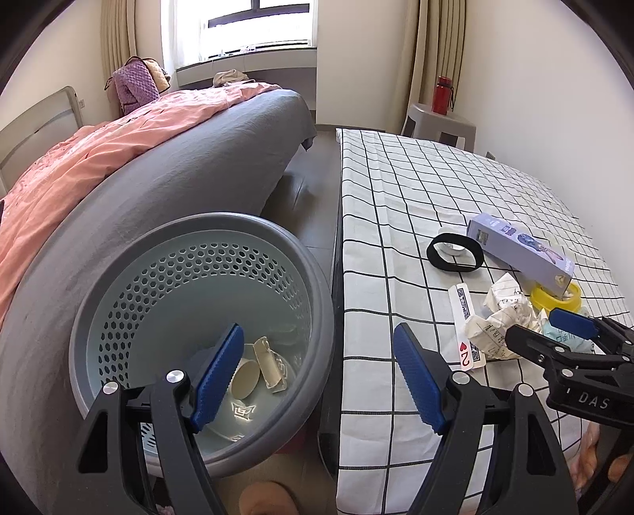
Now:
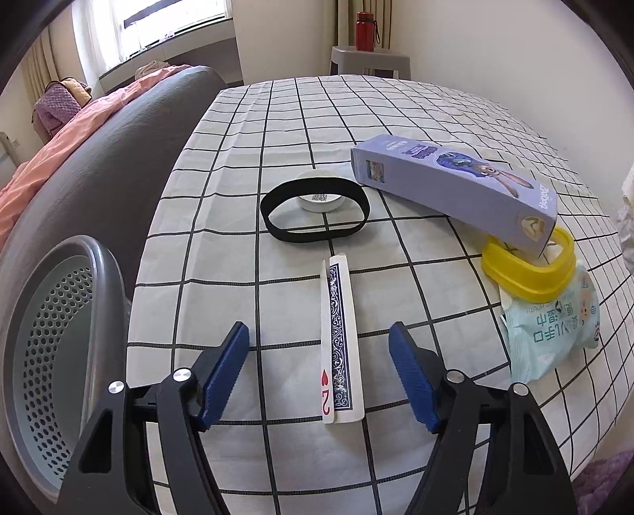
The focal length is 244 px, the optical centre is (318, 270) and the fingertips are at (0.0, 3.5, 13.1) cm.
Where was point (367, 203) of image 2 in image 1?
[482, 256]
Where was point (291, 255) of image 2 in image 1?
[441, 276]
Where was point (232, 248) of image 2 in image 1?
[407, 263]
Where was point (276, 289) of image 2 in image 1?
[438, 293]
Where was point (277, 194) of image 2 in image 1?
[438, 239]
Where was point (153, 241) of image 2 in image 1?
[353, 244]
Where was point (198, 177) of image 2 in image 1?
[368, 207]
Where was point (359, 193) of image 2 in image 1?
[478, 249]
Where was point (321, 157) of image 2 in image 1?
[443, 217]
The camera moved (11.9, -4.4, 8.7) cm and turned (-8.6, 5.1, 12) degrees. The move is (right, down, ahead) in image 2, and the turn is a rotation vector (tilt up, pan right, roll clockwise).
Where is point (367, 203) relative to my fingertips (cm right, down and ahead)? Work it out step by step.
Match in image 1: (482, 256)
Lens distortion: too large to triangulate
Estimated depth: about 14.8 cm
Right of the camera: about 3.1 cm
Down from the camera: about -4.3 cm
Offset = (right, down, depth) - fingertips = (3.1, -4.3, 14.8) - (0.0, 3.5, 13.1) = (3.1, -7.8, 1.7) cm
Between the fingers? no
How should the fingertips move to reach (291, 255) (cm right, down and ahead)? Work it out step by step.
Match in image 1: (441, 276)
Lens distortion: too large to triangulate
Estimated depth: about 14.9 cm
Right of the camera = (x - centre x) * depth / focal length = (291 - 318) * 14.9 / 244 = -1.6 cm
Down from the camera = (y - centre y) * depth / focal length = (255 - 270) * 14.9 / 244 = -0.9 cm
Offset = (right, down, depth) - fingertips = (-1.6, -0.9, 14.9) - (0.0, 3.5, 13.1) = (-1.6, -4.4, 1.8) cm
Between the fingers? no
